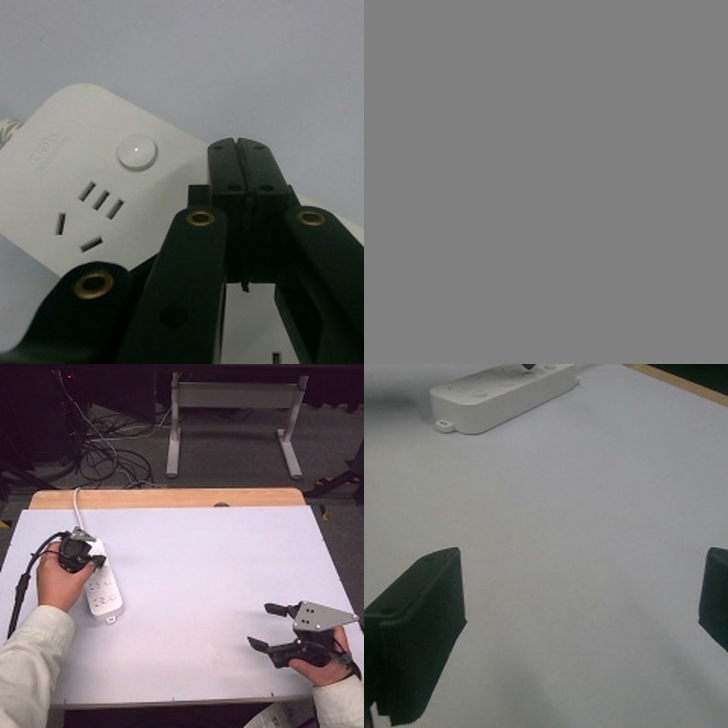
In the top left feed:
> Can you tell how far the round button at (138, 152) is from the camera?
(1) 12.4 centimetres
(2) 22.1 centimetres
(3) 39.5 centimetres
1
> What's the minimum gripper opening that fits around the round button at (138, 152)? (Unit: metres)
0.015 metres.
